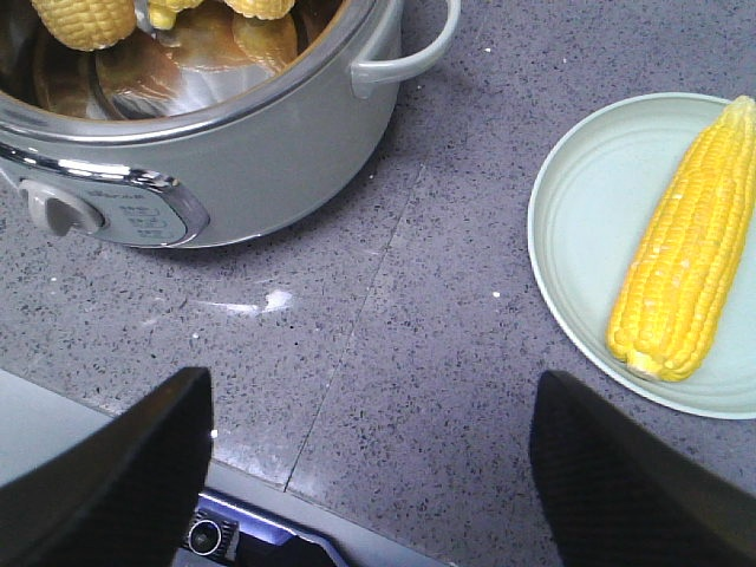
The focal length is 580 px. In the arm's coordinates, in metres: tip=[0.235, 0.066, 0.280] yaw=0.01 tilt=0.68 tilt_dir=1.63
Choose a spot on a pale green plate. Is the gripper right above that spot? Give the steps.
Pale green plate: pixel (603, 180)
Spot straight below the gripper: (390, 438)
Offset right in the picture ≈ 0.132 m
Offset up in the picture ≈ 0.159 m
Picture right, in the arm's axes = (cos(yaw), sin(yaw)) = (cos(0.01), sin(0.01)) = (1.000, 0.010)
Picture up, in the arm's axes = (-sin(yaw), cos(yaw)) = (-0.010, 1.000)
Move = offset right × picture right + offset up × picture up = 0.132 × (1.000, 0.010) + 0.159 × (-0.010, 1.000) = (0.130, 0.160) m
Target = tip + move = (0.235, 0.066) + (0.130, 0.160) = (0.365, 0.226) m
Distance to move = √(0.130² + 0.160²) = 0.206 m
Lined up (within 0.02 m)? 0.206 ≥ 0.02, so no
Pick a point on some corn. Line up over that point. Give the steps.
Corn: pixel (88, 26)
Spot straight below the gripper: (390, 438)
Offset right in the picture ≈ -0.162 m
Offset up in the picture ≈ 0.205 m
Picture right, in the arm's axes = (cos(yaw), sin(yaw)) = (cos(0.01), sin(0.01)) = (1.000, 0.010)
Picture up, in the arm's axes = (-sin(yaw), cos(yaw)) = (-0.010, 1.000)
Move = offset right × picture right + offset up × picture up = -0.162 × (1.000, 0.010) + 0.205 × (-0.010, 1.000) = (-0.164, 0.203) m
Target = tip + move = (0.235, 0.066) + (-0.164, 0.203) = (0.071, 0.269) m
Distance to move = √((-0.164)² + 0.203²) = 0.261 m
Lined up before the move (within 0.02 m)? 0.261 ≥ 0.02, so no
